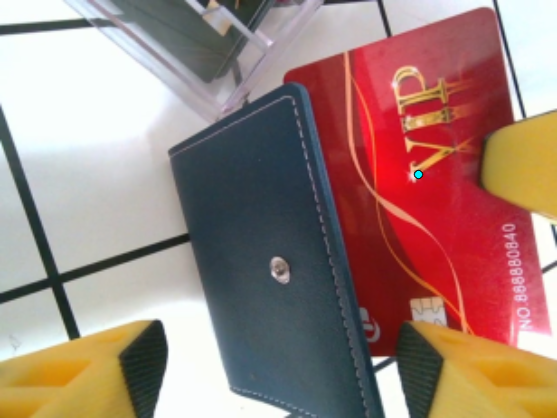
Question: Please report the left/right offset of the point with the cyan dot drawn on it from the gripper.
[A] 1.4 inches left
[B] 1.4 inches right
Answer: [B] 1.4 inches right

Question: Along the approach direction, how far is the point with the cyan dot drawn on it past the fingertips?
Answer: 0.6 inches

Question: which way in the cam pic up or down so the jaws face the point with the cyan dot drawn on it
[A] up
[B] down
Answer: [A] up

